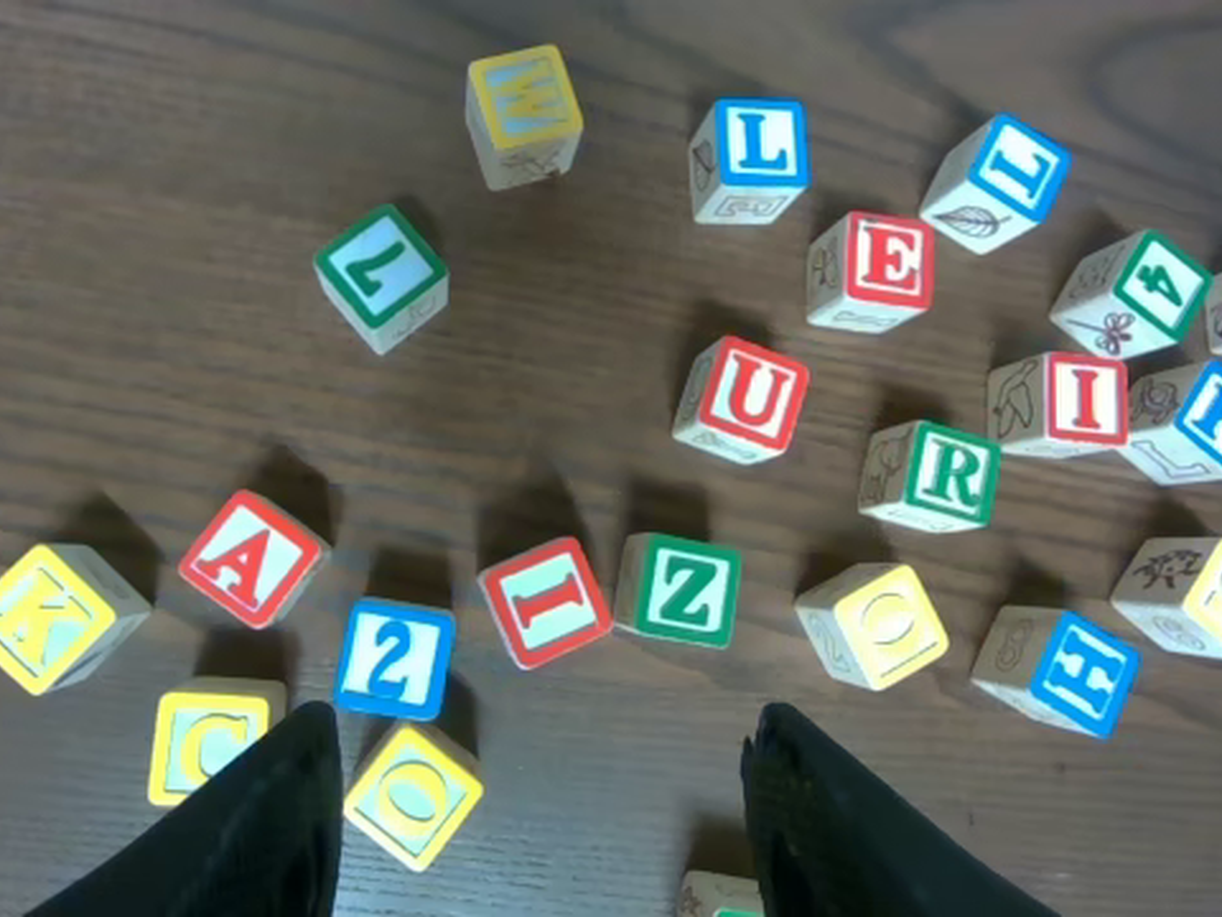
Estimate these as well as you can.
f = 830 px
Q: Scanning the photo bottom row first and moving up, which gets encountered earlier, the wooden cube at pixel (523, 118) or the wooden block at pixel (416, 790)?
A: The wooden block.
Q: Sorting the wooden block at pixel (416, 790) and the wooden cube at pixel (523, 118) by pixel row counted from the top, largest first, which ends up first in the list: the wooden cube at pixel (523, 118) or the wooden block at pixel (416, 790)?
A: The wooden block.
